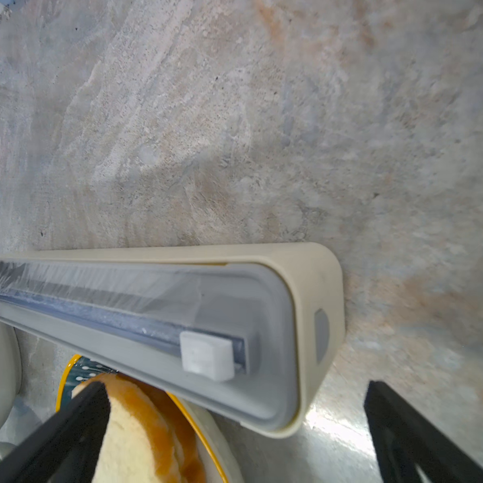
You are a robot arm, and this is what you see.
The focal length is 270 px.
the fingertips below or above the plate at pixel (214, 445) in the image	Above.
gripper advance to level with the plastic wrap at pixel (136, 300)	3.0 cm.
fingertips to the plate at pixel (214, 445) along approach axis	1.7 cm.
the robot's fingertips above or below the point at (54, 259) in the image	Below.
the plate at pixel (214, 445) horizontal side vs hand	Left.
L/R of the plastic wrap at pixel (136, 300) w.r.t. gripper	Left.
